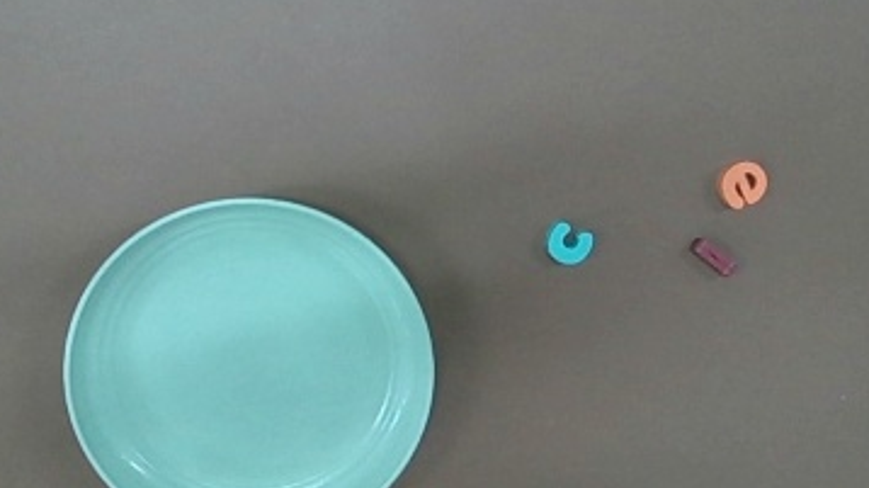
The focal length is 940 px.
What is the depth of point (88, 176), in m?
0.51
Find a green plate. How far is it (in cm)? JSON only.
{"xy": [248, 362], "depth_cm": 52.4}
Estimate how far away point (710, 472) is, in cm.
55.4
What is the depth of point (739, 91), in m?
0.51
